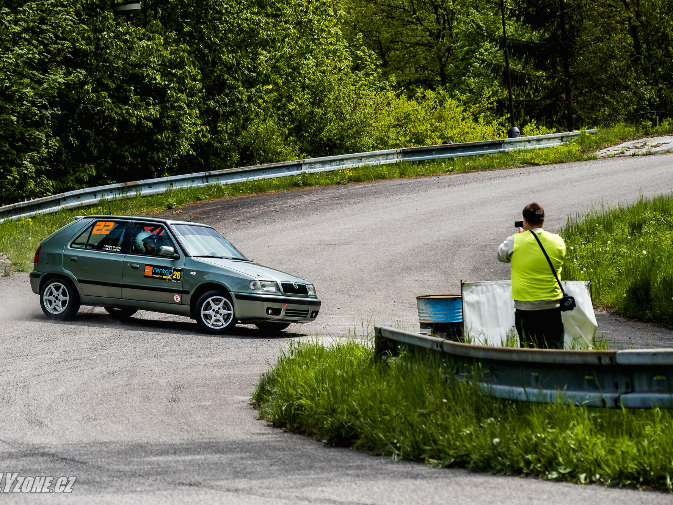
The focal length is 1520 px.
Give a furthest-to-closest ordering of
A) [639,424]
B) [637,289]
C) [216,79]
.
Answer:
[216,79] → [637,289] → [639,424]

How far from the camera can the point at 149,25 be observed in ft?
182

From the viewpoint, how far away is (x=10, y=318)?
2380 centimetres

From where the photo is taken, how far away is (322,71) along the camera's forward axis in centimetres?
7312

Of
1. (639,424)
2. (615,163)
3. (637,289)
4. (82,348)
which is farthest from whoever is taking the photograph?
(615,163)

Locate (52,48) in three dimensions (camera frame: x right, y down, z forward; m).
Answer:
(-8.83, -6.34, 47.27)

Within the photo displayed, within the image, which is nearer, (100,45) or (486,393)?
(486,393)

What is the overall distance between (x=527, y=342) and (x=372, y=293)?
13236mm

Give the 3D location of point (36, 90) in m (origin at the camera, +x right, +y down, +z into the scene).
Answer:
(-8.94, -4.82, 45.30)

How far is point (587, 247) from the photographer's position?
92.8ft

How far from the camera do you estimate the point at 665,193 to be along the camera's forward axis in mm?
35853

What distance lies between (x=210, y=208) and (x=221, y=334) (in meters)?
20.6

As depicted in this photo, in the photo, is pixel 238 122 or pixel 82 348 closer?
pixel 82 348

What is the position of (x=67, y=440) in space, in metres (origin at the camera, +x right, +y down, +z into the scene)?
(-2.06, 1.44, 11.60)

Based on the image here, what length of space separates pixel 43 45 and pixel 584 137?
64.2 feet

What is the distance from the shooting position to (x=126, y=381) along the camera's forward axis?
1567cm

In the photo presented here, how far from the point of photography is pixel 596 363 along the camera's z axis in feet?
32.0

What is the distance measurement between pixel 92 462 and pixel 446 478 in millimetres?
2594

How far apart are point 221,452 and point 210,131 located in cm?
5122

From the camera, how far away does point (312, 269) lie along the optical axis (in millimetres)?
29903

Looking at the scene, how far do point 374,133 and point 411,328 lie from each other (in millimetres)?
40630

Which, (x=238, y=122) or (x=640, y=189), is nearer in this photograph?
(x=640, y=189)

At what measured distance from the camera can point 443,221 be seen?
120 ft
